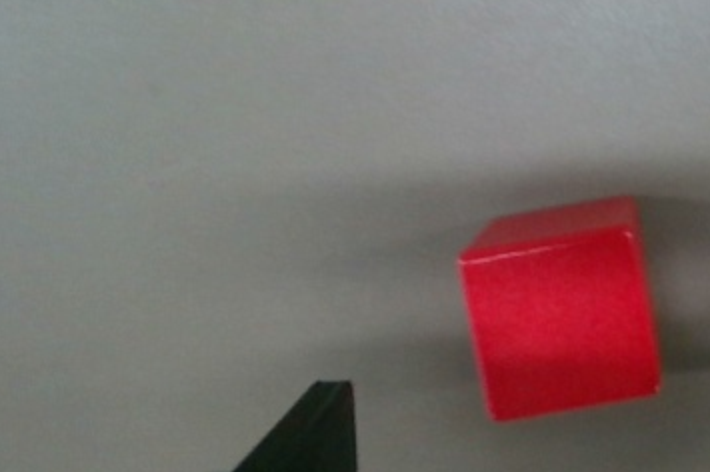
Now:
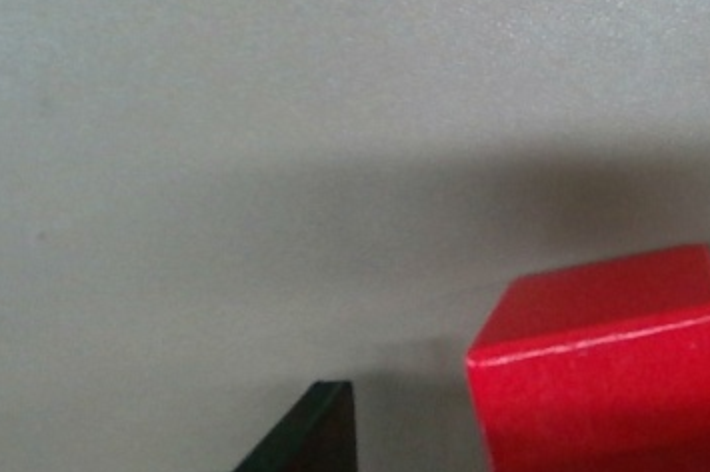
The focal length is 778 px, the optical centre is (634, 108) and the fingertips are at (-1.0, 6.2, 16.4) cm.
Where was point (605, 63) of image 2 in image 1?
[561, 64]
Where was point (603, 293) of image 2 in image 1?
[553, 223]
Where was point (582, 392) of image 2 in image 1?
[536, 284]
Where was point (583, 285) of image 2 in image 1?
[539, 219]
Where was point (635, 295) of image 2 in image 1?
[574, 222]
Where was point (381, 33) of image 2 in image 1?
[398, 40]
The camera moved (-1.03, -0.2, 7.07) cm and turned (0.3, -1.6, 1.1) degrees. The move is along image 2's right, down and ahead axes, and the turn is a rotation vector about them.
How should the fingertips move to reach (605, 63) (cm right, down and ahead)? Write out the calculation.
In image 1: (561, 64)
Lens distortion: small
Without the rotation = (561, 64) rotated by (-0.3, 1.6, -1.1) degrees = (582, 69)
Disparity in x = 582 - 605 = -23 px
Pixels from centre = 582 - 634 = -52 px
Depth = (focal length · move right - pixels from centre · move ahead) / disparity = (778 · (-1.03) - (-52) · 7.07) / (-23) = (-801.34 - (-367.64)) / (-23) = -433.7 / (-23) = 18.9 cm
Right of the camera = (x - centre x) · depth / focal length = (605 - 634) · 18.9 / 778 = -0.7 cm
Down from the camera = (y - centre y) · depth / focal length = (63 - 108) · 18.9 / 778 = -1.1 cm
From the fingertips = (right, down, depth) - fingertips = (-0.7, -1.1, 18.9) - (-1.0, 6.2, 16.4) = (0.3, -7.3, 2.5) cm
Would the fingertips close on that exact spot? no
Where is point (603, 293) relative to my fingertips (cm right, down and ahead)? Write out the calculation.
In image 1: (553, 223)
Lens distortion: small
Without the rotation = (553, 223) rotated by (-0.3, 1.6, -1.1) degrees = (577, 228)
Disparity in y = 228 - 293 = -65 px
Pixels from centre = 228 - 108 = 120 px
Depth = (focal length · move down - pixels from centre · move ahead) / disparity = (778 · (-0.2) - 120 · 7.07) / (-65) = (-155.6 - 848.4) / (-65) = -1004 / (-65) = 15.4 cm
Right of the camera = (x - centre x) · depth / focal length = (603 - 634) · 15.4 / 778 = -0.6 cm
Down from the camera = (y - centre y) · depth / focal length = (293 - 108) · 15.4 / 778 = 3.7 cm
From the fingertips = (right, down, depth) - fingertips = (-0.6, 3.7, 15.4) - (-1.0, 6.2, 16.4) = (0.4, -2.5, -1.0) cm
Would the fingertips close on that exact spot? no
